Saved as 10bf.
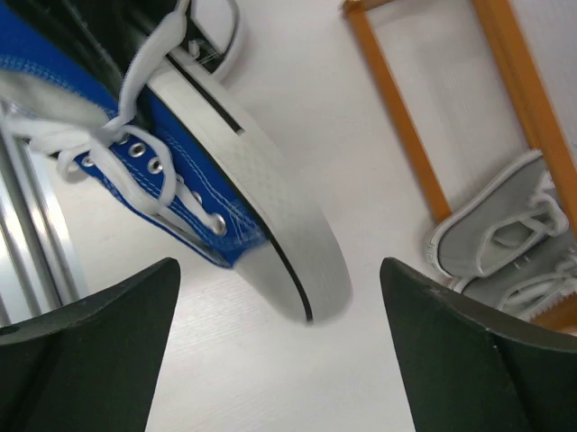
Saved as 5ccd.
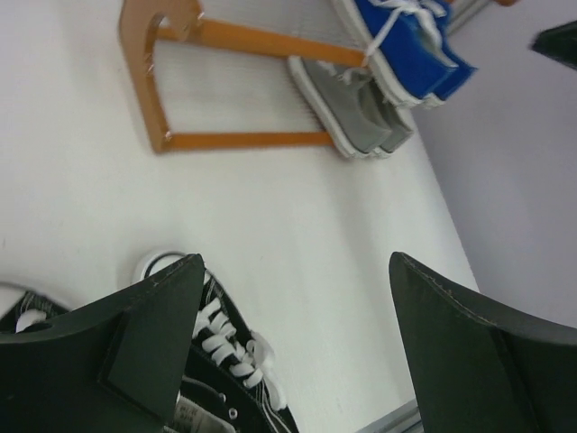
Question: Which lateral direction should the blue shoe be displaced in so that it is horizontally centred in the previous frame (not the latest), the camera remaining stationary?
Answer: right

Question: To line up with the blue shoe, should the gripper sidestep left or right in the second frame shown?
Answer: right

